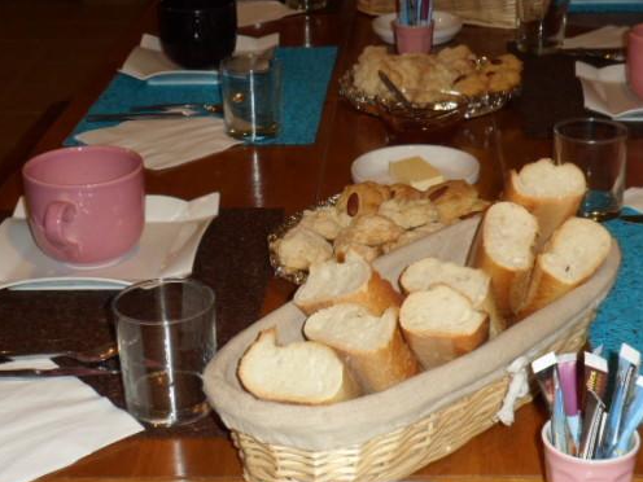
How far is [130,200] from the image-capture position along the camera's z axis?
122 cm

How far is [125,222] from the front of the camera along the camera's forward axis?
1.23m

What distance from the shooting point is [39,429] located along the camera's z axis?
0.98 meters

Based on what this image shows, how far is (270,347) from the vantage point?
0.83 m

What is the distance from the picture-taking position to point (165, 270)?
1.22 m

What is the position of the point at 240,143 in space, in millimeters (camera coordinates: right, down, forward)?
(-105, -128, 1621)

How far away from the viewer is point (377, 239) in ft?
3.70

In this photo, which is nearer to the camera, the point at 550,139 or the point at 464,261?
the point at 464,261

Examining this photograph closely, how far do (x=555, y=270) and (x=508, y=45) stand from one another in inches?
44.1

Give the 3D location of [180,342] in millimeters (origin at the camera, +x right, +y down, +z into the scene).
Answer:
(-114, 83, 1018)

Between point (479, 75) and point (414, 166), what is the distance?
358 millimetres

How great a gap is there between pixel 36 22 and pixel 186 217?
4203 millimetres

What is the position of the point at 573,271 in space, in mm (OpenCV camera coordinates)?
(191, 23, 929)

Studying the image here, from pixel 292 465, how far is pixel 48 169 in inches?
22.4

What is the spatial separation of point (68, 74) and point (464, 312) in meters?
3.94

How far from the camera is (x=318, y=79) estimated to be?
74.2 inches

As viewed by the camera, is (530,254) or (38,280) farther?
(38,280)

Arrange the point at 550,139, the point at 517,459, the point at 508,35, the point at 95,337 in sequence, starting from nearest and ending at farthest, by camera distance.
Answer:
the point at 517,459
the point at 95,337
the point at 550,139
the point at 508,35

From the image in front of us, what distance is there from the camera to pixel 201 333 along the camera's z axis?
3.34 ft

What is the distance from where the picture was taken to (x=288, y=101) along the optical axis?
179 centimetres

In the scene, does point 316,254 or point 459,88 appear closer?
point 316,254

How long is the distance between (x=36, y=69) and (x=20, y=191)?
334 cm

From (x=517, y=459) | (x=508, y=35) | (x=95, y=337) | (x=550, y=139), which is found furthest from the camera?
(x=508, y=35)
